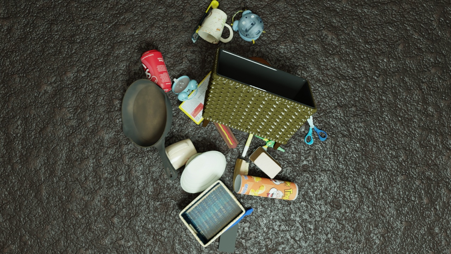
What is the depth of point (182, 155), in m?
1.062
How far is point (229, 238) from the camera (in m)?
1.141
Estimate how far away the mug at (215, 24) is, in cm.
114.1
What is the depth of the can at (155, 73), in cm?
112.6
